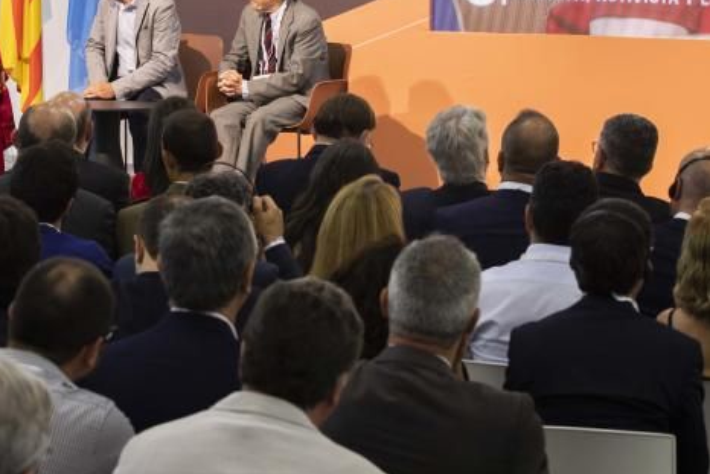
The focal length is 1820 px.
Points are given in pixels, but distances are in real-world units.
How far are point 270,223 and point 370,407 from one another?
1748mm

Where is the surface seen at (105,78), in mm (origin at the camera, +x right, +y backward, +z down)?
(-1235, -8936, -784)

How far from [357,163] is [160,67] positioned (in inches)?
147

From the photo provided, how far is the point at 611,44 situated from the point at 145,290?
17.7 feet

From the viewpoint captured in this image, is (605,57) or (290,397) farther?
(605,57)

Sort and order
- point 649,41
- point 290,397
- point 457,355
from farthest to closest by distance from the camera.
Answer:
point 649,41
point 457,355
point 290,397

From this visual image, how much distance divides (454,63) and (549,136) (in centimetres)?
384

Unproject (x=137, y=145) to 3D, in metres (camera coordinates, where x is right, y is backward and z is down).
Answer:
(-1.10, -9.14, -0.46)

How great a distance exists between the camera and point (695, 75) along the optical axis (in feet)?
29.5

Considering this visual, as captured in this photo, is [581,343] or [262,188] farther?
[262,188]

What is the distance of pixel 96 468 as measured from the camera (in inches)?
121

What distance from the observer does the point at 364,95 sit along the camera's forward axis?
938 centimetres

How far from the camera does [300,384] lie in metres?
2.74

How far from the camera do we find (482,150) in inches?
222

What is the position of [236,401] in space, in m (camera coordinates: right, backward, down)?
(-0.18, -2.74, 0.25)

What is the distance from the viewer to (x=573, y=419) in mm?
3709

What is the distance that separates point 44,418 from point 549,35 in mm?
7061

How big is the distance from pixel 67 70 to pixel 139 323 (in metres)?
5.92

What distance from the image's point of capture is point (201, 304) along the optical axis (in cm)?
342

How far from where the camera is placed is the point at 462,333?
10.6 feet

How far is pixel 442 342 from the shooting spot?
3.20 metres

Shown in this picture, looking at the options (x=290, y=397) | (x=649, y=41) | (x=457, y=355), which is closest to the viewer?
(x=290, y=397)
